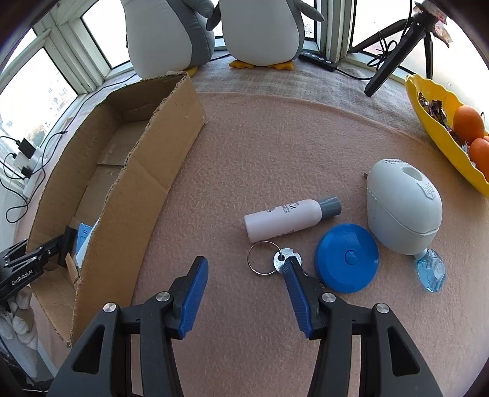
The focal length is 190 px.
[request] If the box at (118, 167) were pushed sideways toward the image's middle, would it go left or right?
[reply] right
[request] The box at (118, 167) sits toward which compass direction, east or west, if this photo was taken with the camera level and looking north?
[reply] west
